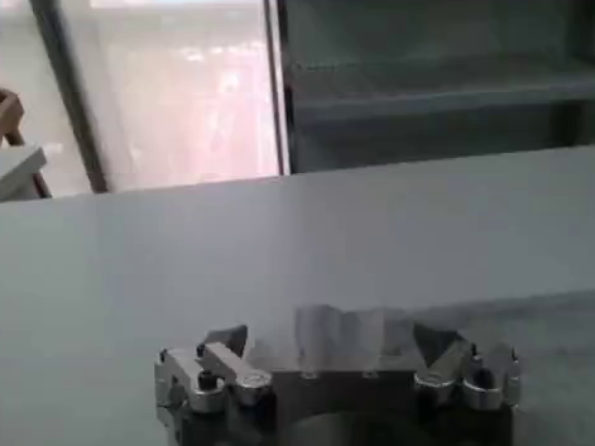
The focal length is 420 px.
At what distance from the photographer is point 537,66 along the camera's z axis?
113.1 cm

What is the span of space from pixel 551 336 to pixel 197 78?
55.73 inches

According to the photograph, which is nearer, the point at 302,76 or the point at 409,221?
the point at 409,221

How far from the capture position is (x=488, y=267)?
0.274 metres

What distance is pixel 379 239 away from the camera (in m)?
0.314

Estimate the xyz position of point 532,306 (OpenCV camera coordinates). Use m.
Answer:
(0.138, 0.049, 0.239)

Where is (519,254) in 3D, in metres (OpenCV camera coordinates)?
(0.155, 0.022, 0.285)

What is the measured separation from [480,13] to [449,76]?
0.990 ft

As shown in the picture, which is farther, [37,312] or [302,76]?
[302,76]

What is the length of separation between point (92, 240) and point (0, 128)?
94.1cm

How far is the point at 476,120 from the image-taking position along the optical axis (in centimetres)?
132.7

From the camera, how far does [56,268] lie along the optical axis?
12.24 inches

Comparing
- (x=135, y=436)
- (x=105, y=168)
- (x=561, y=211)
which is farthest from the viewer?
(x=105, y=168)

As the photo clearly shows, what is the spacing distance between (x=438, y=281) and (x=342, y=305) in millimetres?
66

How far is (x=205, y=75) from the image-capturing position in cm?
142.8

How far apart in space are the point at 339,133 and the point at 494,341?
1151 millimetres

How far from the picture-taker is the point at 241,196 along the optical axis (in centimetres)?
39.7

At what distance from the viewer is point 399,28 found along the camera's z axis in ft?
3.990

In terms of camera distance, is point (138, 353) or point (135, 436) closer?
point (135, 436)

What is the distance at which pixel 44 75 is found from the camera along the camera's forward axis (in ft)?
4.719

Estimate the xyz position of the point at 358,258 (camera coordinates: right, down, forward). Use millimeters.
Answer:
(43, 25, 294)

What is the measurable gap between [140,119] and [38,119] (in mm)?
365

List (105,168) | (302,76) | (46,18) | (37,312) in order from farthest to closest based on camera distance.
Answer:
(105,168)
(46,18)
(302,76)
(37,312)
